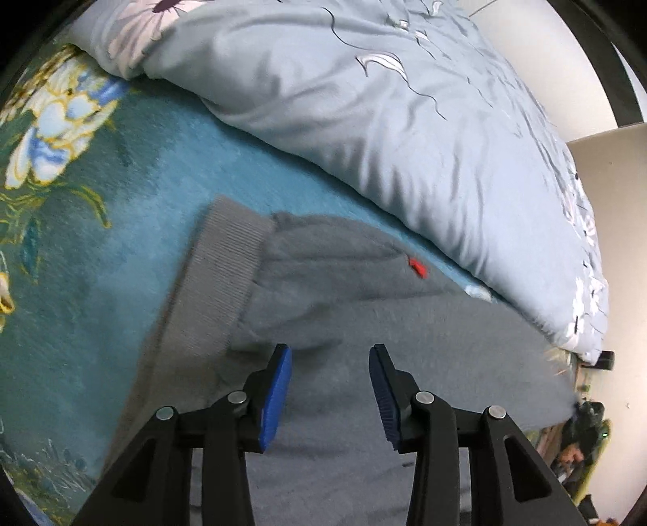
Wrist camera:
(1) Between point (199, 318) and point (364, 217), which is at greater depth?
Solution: Point (364, 217).
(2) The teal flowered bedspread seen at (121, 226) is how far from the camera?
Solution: Roughly 12.6 cm.
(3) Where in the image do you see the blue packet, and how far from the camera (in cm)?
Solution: I don't see a blue packet.
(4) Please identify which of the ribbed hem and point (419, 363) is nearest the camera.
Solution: The ribbed hem.
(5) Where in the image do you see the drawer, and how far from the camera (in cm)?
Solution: I don't see the drawer anywhere in the frame.
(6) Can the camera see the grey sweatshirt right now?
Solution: Yes.
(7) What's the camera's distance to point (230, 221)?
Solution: Roughly 14.9 cm.
